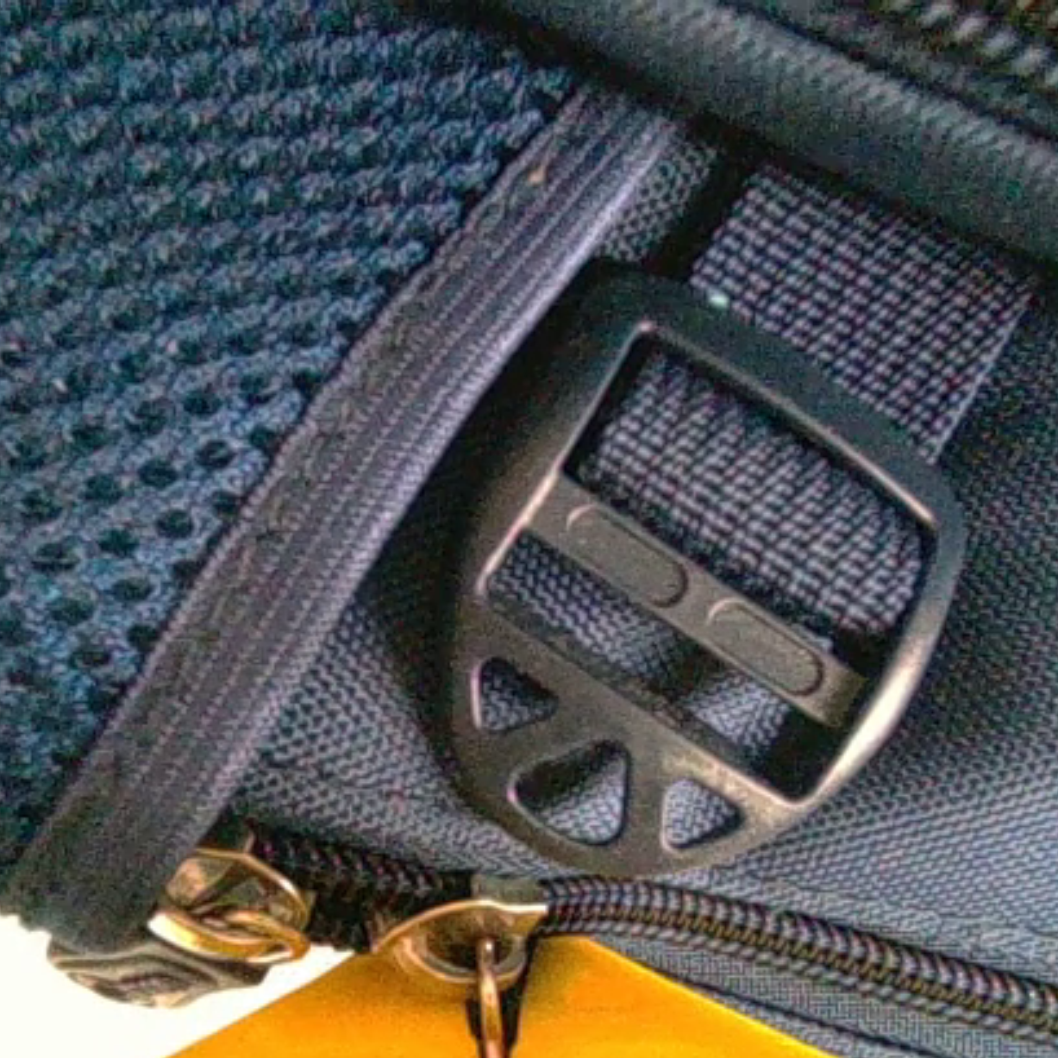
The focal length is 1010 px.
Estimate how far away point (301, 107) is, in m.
0.079
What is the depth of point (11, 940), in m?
0.118
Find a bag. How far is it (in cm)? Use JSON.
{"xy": [324, 415], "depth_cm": 7.8}
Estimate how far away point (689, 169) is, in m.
0.085
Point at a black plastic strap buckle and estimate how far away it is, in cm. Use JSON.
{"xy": [624, 311], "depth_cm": 8.3}
